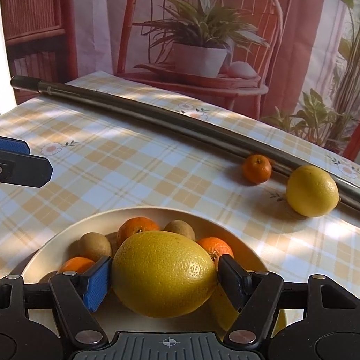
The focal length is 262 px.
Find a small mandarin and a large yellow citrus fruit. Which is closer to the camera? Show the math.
Small mandarin: pixel (256, 168), depth ≈ 28.3 cm
Large yellow citrus fruit: pixel (164, 275), depth ≈ 11.4 cm
Comparison: 11.4 < 28.3
Answer: large yellow citrus fruit
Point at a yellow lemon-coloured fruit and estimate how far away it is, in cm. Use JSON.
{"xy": [312, 191], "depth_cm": 23.4}
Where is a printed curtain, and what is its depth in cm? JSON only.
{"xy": [213, 26], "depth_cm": 52.5}
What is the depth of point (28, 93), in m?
0.489
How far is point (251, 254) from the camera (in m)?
0.194
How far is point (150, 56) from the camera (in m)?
0.588
